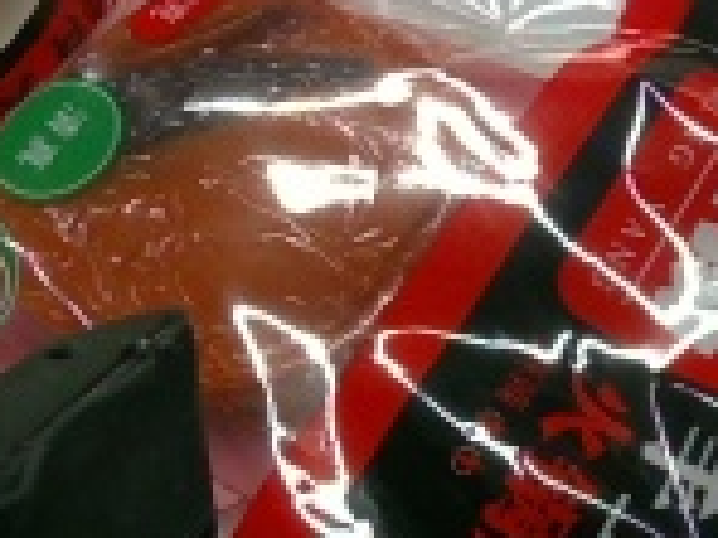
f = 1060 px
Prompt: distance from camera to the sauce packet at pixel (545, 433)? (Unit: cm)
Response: 11.9 cm

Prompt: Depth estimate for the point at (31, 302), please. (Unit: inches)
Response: 5.5 in

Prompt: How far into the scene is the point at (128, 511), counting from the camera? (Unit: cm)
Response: 8.2 cm

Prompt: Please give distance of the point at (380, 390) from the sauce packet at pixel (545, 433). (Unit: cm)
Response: 2.0 cm

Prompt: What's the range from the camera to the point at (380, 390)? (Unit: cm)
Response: 12.5 cm

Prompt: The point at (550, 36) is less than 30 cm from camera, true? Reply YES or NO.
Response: YES

